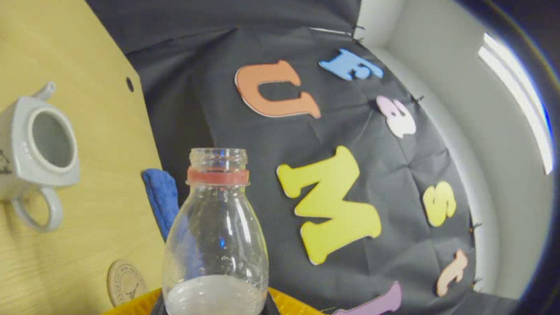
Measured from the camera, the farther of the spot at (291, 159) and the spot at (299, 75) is the spot at (299, 75).
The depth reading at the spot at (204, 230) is 0.095 meters.
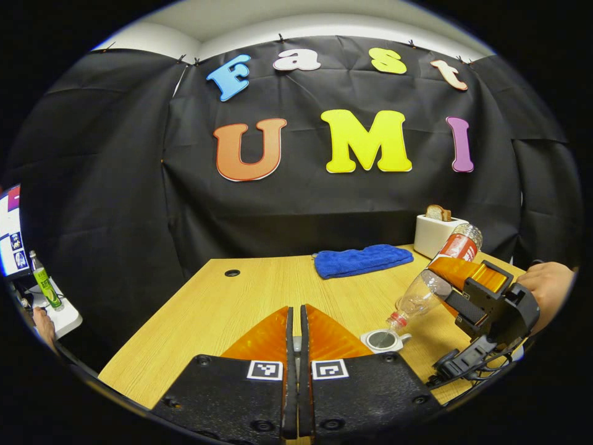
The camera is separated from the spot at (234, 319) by 0.354 meters.
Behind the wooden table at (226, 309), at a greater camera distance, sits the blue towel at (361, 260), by 0.192 meters.
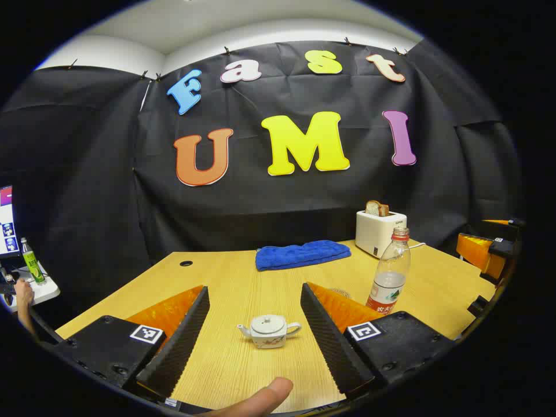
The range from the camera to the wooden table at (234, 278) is 0.507 meters.
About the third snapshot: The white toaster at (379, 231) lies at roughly 0.526 meters from the camera.
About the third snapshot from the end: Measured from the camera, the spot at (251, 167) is 0.718 meters away.
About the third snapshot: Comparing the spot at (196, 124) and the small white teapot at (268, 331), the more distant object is the spot at (196, 124).
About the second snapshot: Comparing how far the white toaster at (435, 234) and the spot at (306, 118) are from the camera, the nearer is the white toaster at (435, 234).
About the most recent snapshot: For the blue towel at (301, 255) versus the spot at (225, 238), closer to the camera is the blue towel at (301, 255).
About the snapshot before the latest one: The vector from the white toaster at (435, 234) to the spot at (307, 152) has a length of 0.554 meters.
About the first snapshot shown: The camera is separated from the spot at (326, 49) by 1.159 meters.
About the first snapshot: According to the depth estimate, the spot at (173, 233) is 0.098 meters from the camera.
